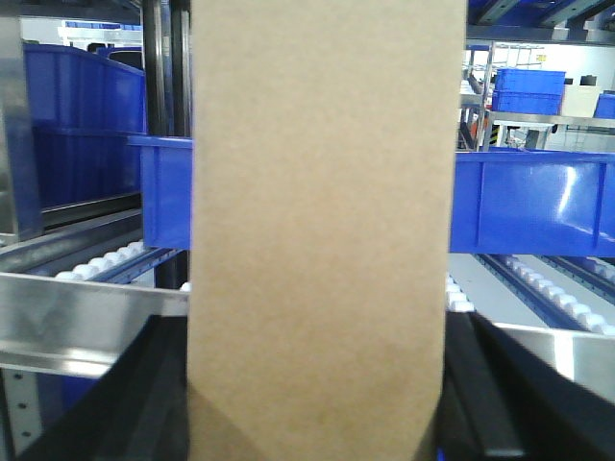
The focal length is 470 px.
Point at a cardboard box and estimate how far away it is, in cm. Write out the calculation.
Location: (322, 220)
Opposite edges: (193, 228), (449, 231)
Apparent span = sqrt((449 - 193)^2 + (231 - 228)^2) = 256 px
Real span: about 4.6 cm
Depth = focal length * real span / apparent span = 470 * 4.6 / 256 = 8.4 cm
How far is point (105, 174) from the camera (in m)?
1.02
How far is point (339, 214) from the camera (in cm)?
8.3
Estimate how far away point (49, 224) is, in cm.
70.7
